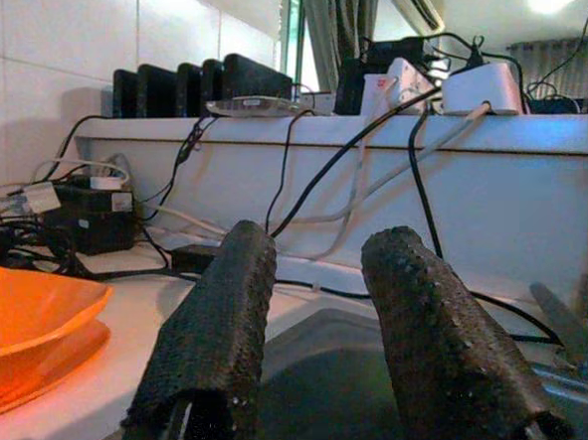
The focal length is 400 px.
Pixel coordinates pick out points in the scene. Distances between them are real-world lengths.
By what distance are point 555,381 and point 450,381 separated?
0.371 metres

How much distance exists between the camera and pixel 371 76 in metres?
0.534

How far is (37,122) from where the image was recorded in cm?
75.0

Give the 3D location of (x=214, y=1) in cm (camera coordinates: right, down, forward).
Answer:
(-21.5, -59.0, 106.1)

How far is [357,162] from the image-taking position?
48.3cm

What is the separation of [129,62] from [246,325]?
96.8 centimetres

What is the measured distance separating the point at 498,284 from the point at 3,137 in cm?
82.5

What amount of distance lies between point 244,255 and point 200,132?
543 millimetres

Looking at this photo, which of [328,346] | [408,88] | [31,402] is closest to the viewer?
[31,402]

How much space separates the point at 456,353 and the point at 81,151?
2.948 feet

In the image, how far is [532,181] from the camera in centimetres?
39.1

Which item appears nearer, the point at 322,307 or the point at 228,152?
the point at 322,307

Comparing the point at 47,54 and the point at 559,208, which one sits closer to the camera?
the point at 559,208

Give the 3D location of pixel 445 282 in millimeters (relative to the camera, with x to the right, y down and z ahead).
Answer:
(28, 12, 73)

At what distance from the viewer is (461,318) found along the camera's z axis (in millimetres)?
65

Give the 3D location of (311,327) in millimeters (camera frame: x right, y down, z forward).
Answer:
(19, 116, 431)

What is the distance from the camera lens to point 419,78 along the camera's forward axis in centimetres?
49.0

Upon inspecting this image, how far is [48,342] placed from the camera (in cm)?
24.8

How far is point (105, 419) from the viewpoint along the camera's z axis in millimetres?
269

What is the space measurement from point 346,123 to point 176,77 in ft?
1.308

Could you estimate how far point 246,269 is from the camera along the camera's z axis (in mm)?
79

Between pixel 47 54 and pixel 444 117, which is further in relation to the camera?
pixel 47 54

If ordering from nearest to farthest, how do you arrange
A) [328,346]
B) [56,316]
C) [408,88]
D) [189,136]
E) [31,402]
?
[31,402] → [56,316] → [328,346] → [408,88] → [189,136]
